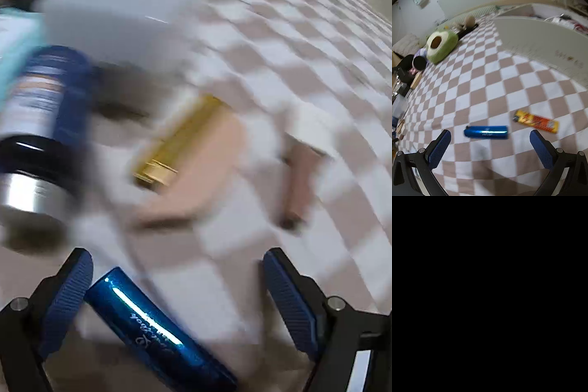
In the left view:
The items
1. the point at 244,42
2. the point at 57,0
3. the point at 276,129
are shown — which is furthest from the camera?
the point at 244,42

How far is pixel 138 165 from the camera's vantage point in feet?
0.426

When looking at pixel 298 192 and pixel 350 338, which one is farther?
pixel 298 192

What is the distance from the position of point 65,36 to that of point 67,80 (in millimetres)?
37

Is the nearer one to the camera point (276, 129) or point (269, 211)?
point (269, 211)

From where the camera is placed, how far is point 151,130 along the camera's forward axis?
0.481ft

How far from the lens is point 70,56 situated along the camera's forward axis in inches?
4.15

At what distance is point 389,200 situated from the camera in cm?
15.2

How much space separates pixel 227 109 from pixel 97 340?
5.79 inches

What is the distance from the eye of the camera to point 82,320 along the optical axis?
9.6 centimetres

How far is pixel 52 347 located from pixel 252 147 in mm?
147

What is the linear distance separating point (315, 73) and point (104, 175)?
0.198m

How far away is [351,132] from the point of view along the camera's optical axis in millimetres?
172

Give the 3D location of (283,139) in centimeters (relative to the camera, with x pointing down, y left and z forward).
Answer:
(-3.7, -5.9, 16.1)

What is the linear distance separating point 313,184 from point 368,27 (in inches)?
14.22

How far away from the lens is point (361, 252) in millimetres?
135

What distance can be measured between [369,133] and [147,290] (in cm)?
20.4

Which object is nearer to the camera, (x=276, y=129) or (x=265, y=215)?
(x=265, y=215)

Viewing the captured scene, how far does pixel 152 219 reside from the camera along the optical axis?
11.5 cm

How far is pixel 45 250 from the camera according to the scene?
0.106 metres

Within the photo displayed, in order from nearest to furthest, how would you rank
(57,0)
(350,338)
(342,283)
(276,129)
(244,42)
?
1. (350,338)
2. (57,0)
3. (342,283)
4. (276,129)
5. (244,42)

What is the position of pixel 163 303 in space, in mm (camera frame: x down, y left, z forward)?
(50, 14, 108)

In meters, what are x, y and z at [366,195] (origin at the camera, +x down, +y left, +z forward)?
(0.001, -0.121, 0.151)
